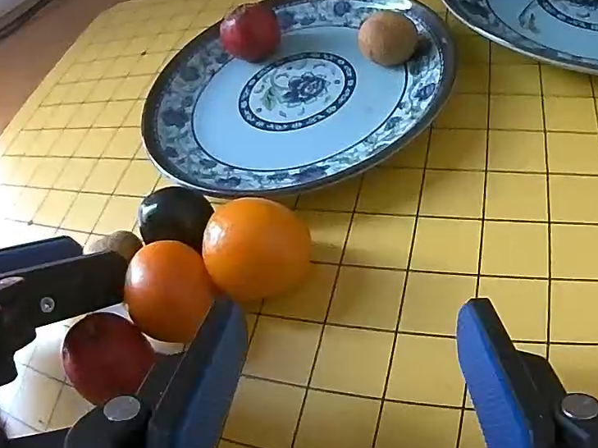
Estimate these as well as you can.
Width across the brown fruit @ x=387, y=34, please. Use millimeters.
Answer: 26 millimeters
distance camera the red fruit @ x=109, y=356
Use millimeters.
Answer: 134 millimeters
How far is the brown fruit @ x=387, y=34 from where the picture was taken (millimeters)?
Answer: 215 millimeters
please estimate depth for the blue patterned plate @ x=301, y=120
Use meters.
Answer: 0.217 meters
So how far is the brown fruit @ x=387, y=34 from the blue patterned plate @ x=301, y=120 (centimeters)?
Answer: 5.3 centimeters
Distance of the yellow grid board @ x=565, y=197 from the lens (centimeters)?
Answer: 17.1 centimeters
